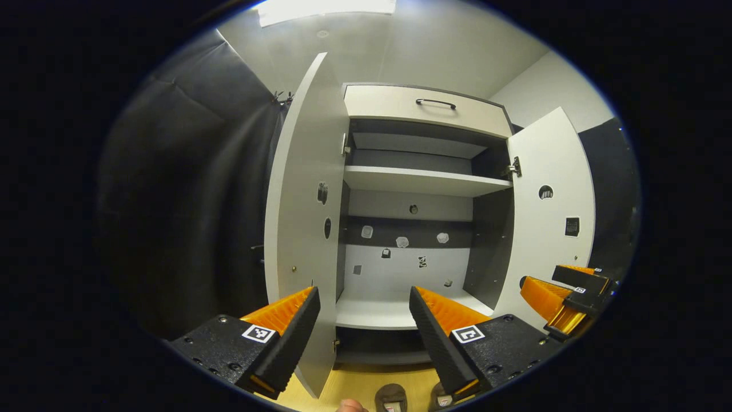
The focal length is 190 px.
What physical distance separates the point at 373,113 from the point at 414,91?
18.5cm

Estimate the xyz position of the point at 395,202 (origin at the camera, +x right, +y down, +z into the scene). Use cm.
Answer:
(11.8, -3.5, 72.1)

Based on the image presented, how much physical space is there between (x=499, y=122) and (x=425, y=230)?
565 millimetres

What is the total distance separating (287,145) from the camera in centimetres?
18.0

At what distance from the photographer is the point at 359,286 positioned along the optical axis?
2.346 ft

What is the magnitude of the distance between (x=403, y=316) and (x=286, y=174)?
0.596 meters

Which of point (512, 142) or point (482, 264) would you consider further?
point (482, 264)

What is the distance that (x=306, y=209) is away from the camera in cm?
25.2

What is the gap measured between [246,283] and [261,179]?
1.902ft

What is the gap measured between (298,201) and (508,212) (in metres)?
0.601

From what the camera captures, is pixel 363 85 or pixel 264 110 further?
pixel 264 110

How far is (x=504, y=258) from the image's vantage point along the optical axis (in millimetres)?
451

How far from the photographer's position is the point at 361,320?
487mm

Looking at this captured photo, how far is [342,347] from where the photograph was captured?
51.1cm

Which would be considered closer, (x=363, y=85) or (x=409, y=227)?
(x=363, y=85)

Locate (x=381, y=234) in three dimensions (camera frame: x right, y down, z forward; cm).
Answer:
(6.3, 11.0, 72.0)

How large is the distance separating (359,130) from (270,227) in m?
0.496

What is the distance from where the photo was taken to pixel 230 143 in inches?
21.53

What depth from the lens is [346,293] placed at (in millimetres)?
711

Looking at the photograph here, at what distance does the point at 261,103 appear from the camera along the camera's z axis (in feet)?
2.192

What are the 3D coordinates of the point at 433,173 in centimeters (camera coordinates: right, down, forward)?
(18.4, -11.5, 46.8)
